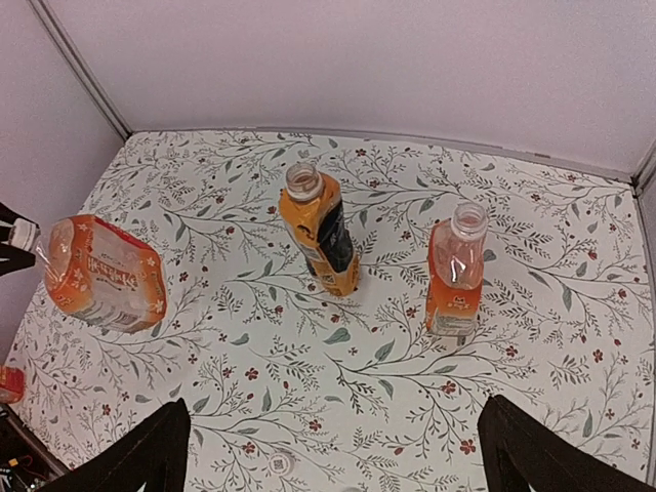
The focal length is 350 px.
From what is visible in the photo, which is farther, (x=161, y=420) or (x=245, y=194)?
(x=245, y=194)

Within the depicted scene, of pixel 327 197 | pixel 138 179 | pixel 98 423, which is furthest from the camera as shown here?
pixel 138 179

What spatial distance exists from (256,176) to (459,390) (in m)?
0.463

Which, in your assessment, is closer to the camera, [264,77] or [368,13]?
[368,13]

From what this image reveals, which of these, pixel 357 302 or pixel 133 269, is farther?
pixel 357 302

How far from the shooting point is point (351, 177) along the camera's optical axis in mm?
555

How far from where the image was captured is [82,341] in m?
0.483

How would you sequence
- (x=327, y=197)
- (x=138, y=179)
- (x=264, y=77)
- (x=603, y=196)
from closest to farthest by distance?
(x=327, y=197) < (x=603, y=196) < (x=264, y=77) < (x=138, y=179)

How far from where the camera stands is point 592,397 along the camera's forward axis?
1.044 feet

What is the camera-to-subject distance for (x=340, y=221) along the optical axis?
349 millimetres

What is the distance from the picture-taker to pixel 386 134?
1.951 ft

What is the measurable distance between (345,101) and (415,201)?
219 mm

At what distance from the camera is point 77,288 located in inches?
10.40

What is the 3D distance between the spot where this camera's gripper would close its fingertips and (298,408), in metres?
0.330

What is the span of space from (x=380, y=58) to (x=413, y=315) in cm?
37.7

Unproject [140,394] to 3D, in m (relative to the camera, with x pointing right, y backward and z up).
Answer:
(-0.273, -0.423, -0.217)

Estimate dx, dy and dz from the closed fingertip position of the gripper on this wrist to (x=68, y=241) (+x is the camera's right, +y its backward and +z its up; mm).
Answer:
(-253, -178, 55)

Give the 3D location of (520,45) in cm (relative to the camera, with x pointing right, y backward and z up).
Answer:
(26.6, -38.4, 27.7)

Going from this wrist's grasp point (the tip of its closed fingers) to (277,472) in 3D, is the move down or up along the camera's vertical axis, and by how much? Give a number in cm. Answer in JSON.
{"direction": "down", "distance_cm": 21.4}

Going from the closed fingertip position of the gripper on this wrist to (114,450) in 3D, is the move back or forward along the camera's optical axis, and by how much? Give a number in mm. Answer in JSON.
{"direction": "back", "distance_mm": 32}

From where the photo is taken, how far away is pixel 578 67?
1.218 feet

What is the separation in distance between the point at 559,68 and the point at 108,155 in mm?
987

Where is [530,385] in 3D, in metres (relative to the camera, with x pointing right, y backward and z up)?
(0.241, -0.347, -0.170)

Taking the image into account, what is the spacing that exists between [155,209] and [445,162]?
529 millimetres

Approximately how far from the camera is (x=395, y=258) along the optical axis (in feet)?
1.536

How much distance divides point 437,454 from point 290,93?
1.973 ft

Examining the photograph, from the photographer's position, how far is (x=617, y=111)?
1.301 feet
